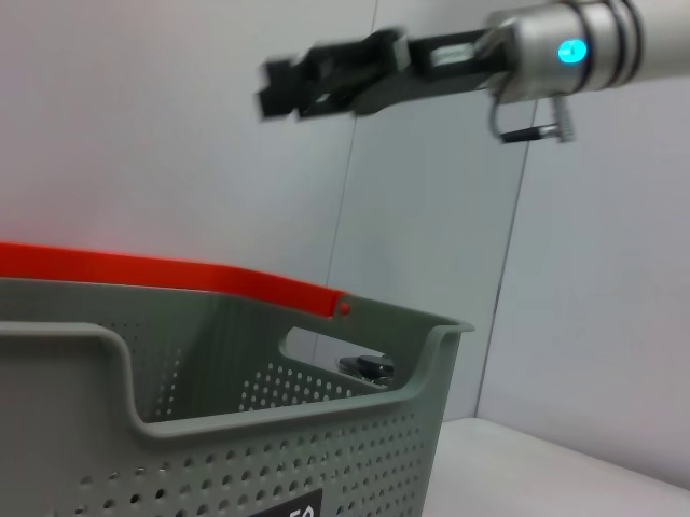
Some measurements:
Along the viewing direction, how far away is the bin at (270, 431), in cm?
27.9cm

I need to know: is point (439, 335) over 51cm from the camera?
No

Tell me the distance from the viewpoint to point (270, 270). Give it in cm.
63.9cm

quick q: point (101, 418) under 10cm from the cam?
No

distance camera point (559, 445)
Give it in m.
0.927m

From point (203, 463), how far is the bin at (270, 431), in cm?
3.3cm

